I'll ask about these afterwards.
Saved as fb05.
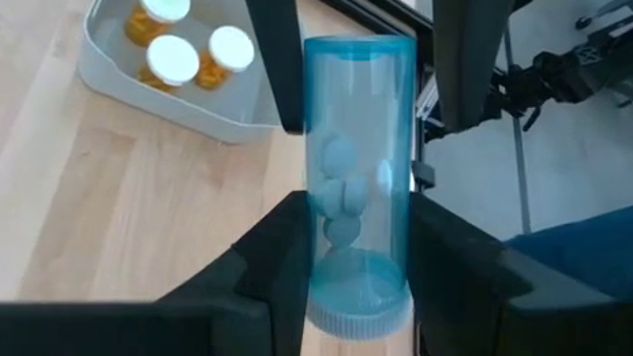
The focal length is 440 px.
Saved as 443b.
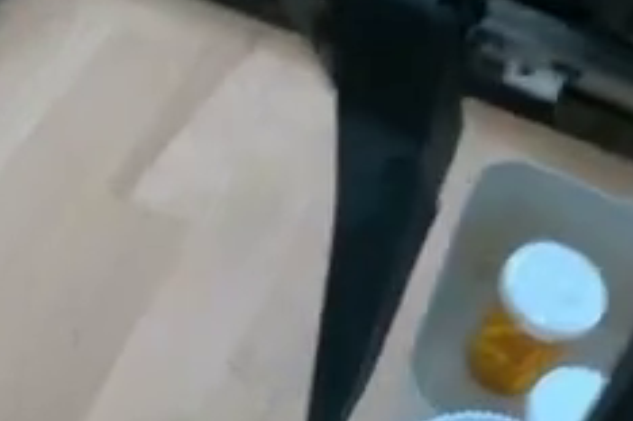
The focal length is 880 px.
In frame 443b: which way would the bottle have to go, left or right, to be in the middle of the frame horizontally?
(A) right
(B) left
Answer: (B) left
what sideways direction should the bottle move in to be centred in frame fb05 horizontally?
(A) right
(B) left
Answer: (A) right
